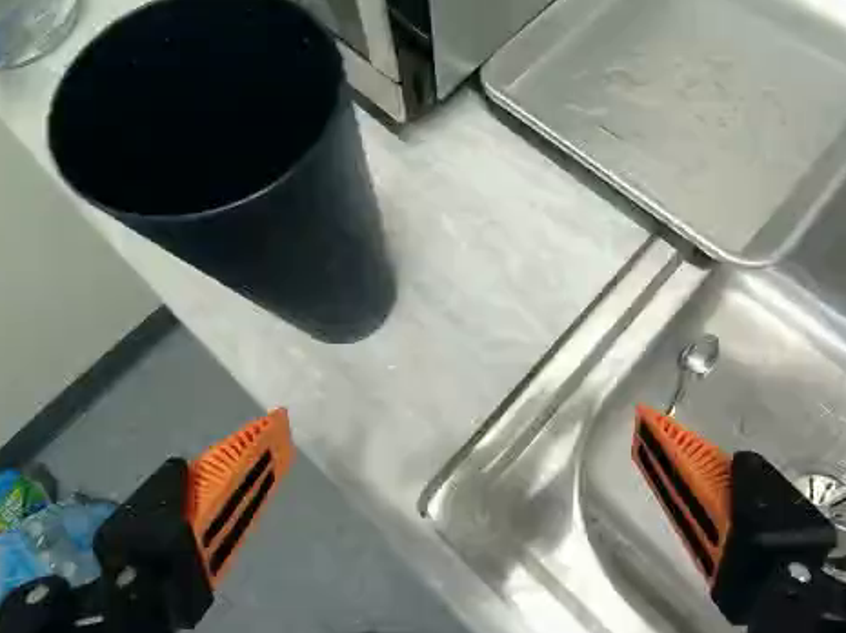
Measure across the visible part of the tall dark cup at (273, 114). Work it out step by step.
Real size: about 8.7 cm
Endpoints: (186, 262), (324, 30)
Size in pixels = sqrt((324 - 186)^2 + (262 - 30)^2) = 270 px
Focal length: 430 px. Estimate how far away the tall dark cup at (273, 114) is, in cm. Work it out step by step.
Distance = focal length * real size / size in pixels = 430 * 8.7 / 270 = 13.9 cm
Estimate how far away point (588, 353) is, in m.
0.269
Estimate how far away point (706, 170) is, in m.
0.296
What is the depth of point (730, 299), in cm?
47.0
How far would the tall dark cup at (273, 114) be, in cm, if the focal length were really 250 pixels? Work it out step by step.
Distance = focal length * real size / size in pixels = 250 * 8.7 / 270 = 8.1 cm
